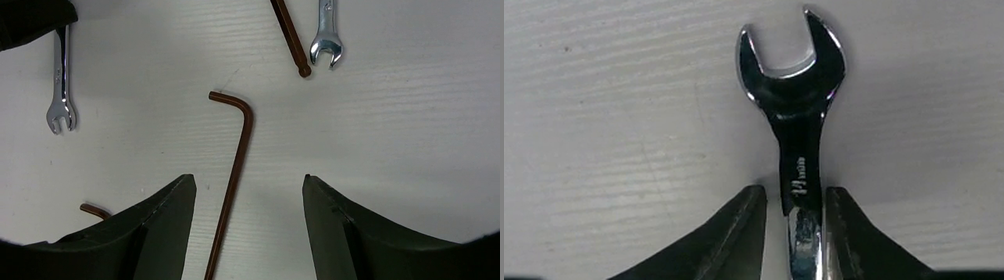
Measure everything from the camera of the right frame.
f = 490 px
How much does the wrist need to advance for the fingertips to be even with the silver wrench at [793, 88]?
1.0 cm.
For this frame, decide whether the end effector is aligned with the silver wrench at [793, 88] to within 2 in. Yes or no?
Yes.
